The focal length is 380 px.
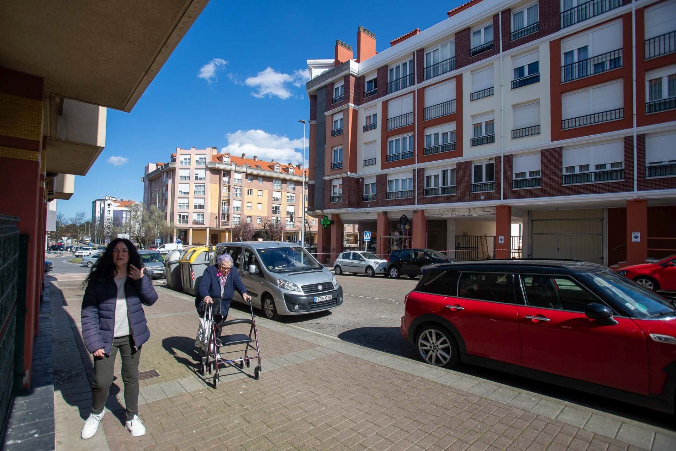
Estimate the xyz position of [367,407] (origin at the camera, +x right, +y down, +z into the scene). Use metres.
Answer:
(0.30, 1.87, 3.91)

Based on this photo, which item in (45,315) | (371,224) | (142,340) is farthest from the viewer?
(371,224)

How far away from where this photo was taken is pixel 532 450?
10.2ft

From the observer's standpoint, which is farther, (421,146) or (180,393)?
(421,146)

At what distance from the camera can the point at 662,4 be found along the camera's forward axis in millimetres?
17359

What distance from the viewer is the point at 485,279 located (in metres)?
5.05

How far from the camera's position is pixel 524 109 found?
71.9 feet

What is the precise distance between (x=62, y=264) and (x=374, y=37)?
36169 millimetres

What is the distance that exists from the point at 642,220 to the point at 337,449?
66.6 ft

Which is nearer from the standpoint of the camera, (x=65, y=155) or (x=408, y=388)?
(x=408, y=388)

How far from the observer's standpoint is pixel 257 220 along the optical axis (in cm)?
6781

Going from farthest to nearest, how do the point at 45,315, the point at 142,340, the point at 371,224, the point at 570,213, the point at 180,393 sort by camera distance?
the point at 371,224 > the point at 570,213 > the point at 45,315 > the point at 180,393 > the point at 142,340

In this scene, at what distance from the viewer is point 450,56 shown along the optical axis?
2569cm

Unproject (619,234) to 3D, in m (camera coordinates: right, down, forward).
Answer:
(15.29, 0.47, 20.62)

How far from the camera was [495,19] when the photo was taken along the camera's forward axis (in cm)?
2311

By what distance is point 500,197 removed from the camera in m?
22.5

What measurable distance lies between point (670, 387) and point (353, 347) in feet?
12.7

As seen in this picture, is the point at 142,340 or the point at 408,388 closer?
the point at 142,340

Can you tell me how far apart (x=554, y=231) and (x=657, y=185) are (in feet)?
21.0

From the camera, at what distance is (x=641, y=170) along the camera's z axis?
1781cm

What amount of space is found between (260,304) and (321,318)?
1.48 meters

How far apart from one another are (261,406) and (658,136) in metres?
21.6

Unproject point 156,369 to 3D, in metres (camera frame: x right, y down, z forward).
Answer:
(-2.45, 1.94, 5.11)
